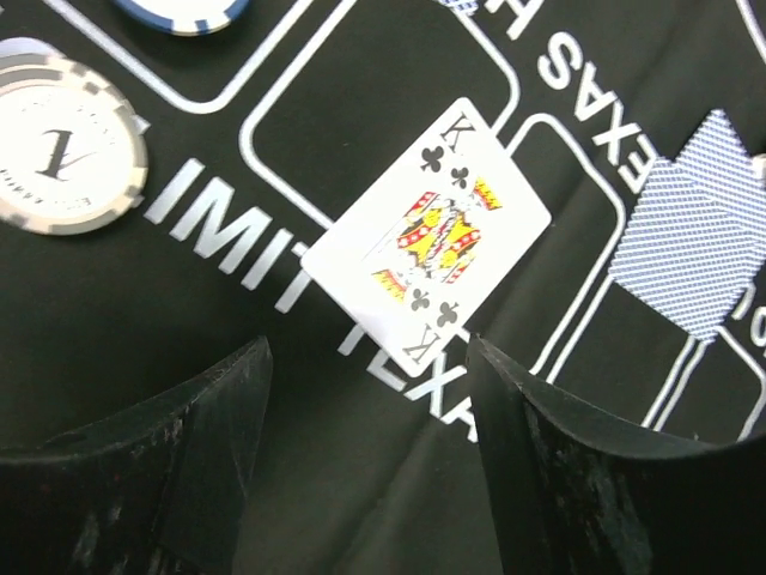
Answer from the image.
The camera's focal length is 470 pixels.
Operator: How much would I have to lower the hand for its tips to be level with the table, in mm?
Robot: 18
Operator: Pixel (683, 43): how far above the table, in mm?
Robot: 0
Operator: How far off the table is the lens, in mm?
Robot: 154
